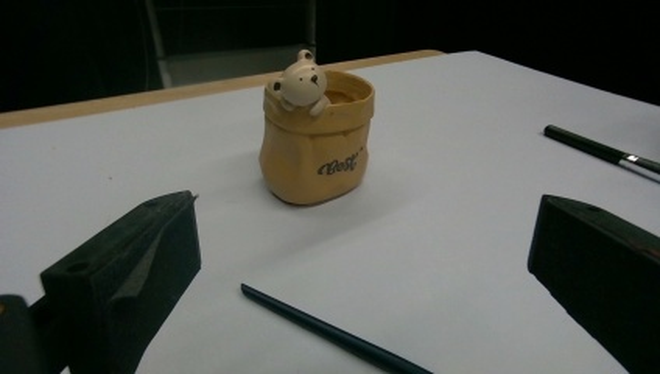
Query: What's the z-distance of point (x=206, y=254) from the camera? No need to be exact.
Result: The depth is 21 cm.
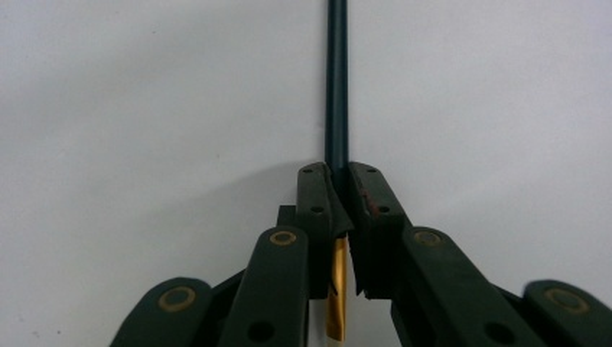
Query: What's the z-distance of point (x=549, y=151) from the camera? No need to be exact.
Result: The depth is 11 cm.
